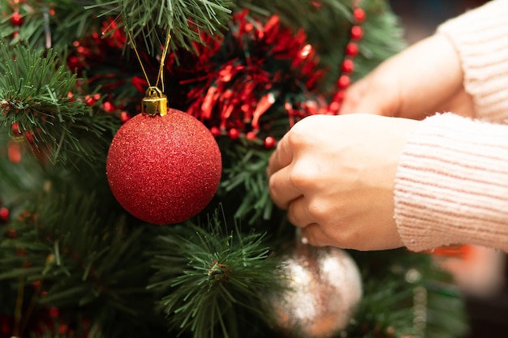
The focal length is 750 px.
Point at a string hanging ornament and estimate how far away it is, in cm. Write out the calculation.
Location: (163, 159)
Endpoints: (127, 27), (170, 222)
Size in pixels = sqrt((170 - 127)**2 + (222 - 27)**2) = 200 px
True size ~ 11.7 cm
Depth = focal length * true size / size in pixels = 750 * 11.7 / 200 = 43.9 cm
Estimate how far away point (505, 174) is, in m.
0.430
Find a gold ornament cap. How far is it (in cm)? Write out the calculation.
Location: (154, 102)
Endpoints: (151, 87), (157, 114)
Size in pixels = sqrt((157 - 151)**2 + (114 - 87)**2) = 28 px
True size ~ 1.7 cm
Depth = focal length * true size / size in pixels = 750 * 1.7 / 28 = 45.5 cm
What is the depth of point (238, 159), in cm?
52.8
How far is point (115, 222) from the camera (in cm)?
53.3
